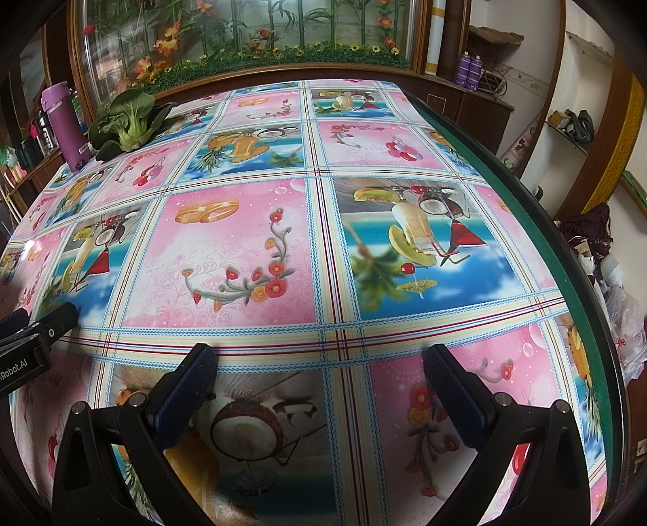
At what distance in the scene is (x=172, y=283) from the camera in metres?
0.135

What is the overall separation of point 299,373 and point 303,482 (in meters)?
0.052

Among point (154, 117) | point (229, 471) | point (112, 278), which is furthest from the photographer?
point (154, 117)

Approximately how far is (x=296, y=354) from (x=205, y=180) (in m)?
0.179

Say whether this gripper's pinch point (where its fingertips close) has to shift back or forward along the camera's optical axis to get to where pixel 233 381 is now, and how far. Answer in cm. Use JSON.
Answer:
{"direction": "back", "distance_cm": 2.5}

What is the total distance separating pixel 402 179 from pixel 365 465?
0.212m

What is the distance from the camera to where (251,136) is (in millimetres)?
260

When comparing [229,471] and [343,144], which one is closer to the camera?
[229,471]

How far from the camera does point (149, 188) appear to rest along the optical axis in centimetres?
20.1

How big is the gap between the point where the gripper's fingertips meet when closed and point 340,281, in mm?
35

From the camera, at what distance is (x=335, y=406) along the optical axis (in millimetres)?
98

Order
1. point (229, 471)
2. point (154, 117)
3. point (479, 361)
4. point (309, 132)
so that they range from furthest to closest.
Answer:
point (154, 117) > point (309, 132) > point (479, 361) > point (229, 471)

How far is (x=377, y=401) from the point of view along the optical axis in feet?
0.326

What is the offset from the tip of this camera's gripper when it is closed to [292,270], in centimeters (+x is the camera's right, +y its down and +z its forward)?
(-1.7, -3.8, 1.3)

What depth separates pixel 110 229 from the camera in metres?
0.168

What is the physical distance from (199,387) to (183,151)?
27.9 cm

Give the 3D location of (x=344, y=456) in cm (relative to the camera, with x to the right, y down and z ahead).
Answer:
(1.0, 7.7, 8.5)

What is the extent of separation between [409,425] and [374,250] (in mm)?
102

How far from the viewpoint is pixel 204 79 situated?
31.46 inches

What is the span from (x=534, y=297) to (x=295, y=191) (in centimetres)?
19.9

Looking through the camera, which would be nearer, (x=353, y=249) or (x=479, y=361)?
(x=479, y=361)

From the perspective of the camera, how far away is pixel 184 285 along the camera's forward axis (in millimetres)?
135

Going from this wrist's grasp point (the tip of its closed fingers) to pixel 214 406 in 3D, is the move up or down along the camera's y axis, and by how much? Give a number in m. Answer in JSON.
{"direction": "down", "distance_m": 0.025}

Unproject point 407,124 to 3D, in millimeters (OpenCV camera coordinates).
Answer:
(125, -213, 295)

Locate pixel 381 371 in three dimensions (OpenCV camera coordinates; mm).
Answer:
(28, 46, 108)

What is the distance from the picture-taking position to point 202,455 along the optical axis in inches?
3.18

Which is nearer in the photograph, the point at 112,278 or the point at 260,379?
the point at 260,379
